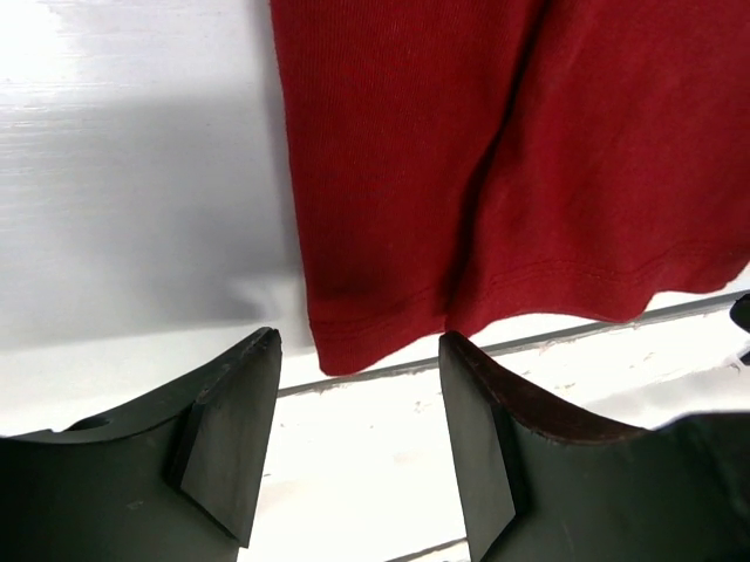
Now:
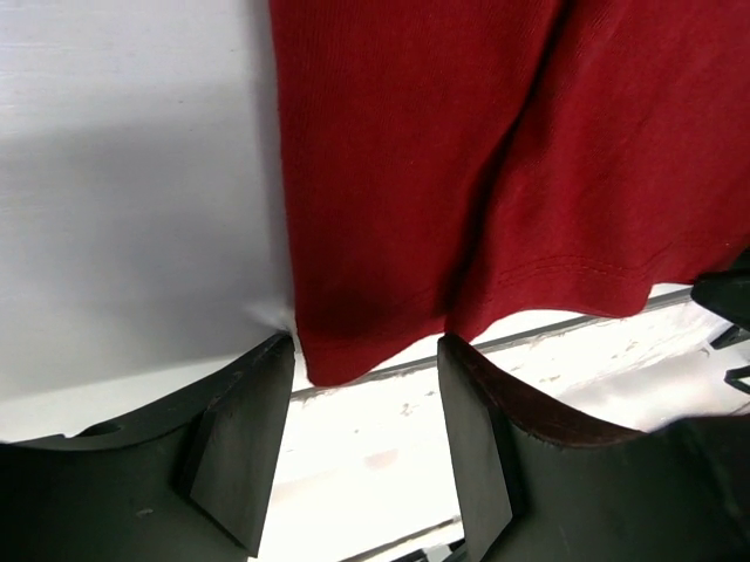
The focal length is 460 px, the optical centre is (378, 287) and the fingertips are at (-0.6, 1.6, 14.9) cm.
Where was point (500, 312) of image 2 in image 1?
[498, 312]
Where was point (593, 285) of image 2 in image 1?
[588, 289]
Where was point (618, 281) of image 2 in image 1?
[611, 285]
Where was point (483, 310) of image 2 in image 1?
[478, 309]
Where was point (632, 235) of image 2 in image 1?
[619, 241]
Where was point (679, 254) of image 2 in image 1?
[679, 263]
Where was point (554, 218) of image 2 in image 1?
[542, 224]
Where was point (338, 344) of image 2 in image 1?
[345, 336]
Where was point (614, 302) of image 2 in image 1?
[611, 306]
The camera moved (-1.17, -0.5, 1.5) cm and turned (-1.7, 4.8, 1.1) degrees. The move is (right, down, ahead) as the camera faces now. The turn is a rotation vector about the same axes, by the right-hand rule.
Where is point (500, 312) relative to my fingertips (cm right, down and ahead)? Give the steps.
Same point in image 1: (498, 312)
Lens distortion: small
Corrected for the turn = (498, 312) rotated by (1.7, -4.8, -1.1) degrees = (458, 296)
Shift in x = 458 − 500 = -42 px
Pixels from centre = 458 − 378 = 80 px
Depth = (focal length × move right − pixels from centre × move ahead) ÷ shift = (460 × (-1.17) − 80 × 1.5) ÷ (-42) = (-538.2 − 120) ÷ (-42) = -658.2 ÷ (-42) = 15.7 cm
Right of the camera = (x − centre x) × depth ÷ focal length = (500 − 378) × 15.7 ÷ 460 = 4.2 cm
Down from the camera = (y − centre y) × depth ÷ focal length = (312 − 287) × 15.7 ÷ 460 = 0.9 cm
Offset = (right, down, depth) − fingertips = (4.2, 0.9, 15.7) − (-0.6, 1.6, 14.9) = (4.8, -0.7, 0.8) cm
Would the fingertips close on that exact spot? maybe
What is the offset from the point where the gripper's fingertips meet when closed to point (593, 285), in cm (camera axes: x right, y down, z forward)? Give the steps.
Same point in image 1: (588, 289)
Lens distortion: small
Corrected for the turn = (588, 289) rotated by (1.7, -4.8, -1.1) degrees = (543, 272)
Shift in x = 543 − 593 = -50 px
Pixels from centre = 543 − 378 = 165 px
Depth = (focal length × move right − pixels from centre × move ahead) ÷ shift = (460 × (-1.17) − 165 × 1.5) ÷ (-50) = (-538.2 − 247.5) ÷ (-50) = -785.7 ÷ (-50) = 15.7 cm
Right of the camera = (x − centre x) × depth ÷ focal length = (593 − 378) × 15.7 ÷ 460 = 7.3 cm
Down from the camera = (y − centre y) × depth ÷ focal length = (285 − 287) × 15.7 ÷ 460 = -0.1 cm
Offset = (right, down, depth) − fingertips = (7.3, -0.1, 15.7) − (-0.6, 1.6, 14.9) = (7.9, -1.7, 0.8) cm
Would the fingertips close on that exact spot? no
